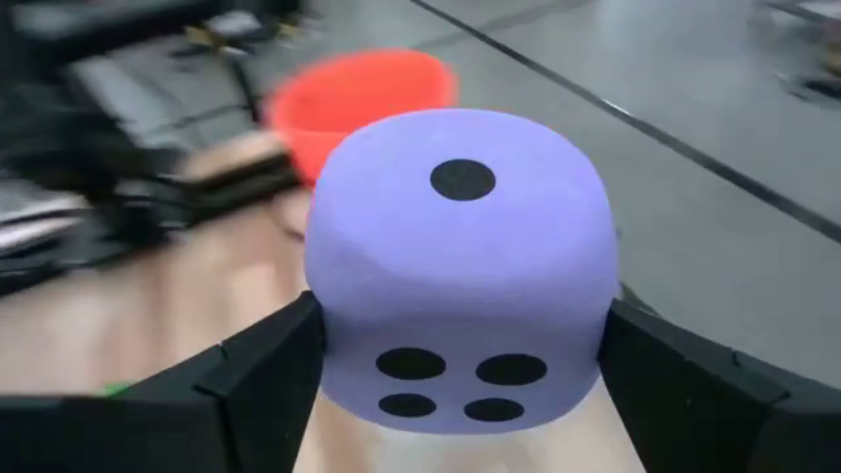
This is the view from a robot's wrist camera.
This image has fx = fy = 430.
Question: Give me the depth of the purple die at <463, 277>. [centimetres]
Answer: The camera is 8.9 cm from the purple die at <463, 277>.

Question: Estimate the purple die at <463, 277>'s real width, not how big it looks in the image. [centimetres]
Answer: The purple die at <463, 277>: about 7.3 cm.

